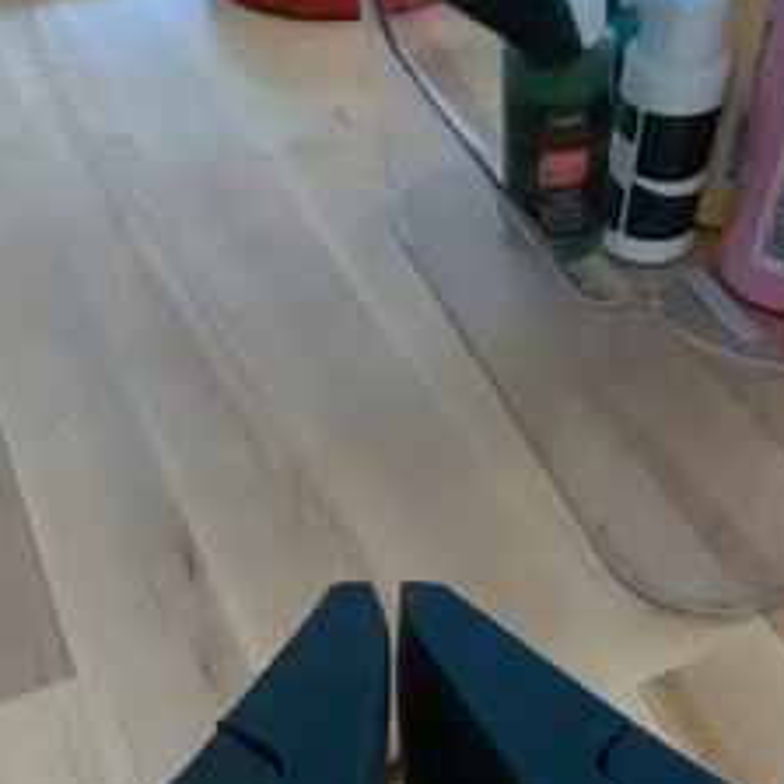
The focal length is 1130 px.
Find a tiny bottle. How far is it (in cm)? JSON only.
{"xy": [680, 61], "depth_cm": 35.9}
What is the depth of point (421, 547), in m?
0.333
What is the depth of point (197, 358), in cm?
39.4
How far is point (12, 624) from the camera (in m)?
0.322
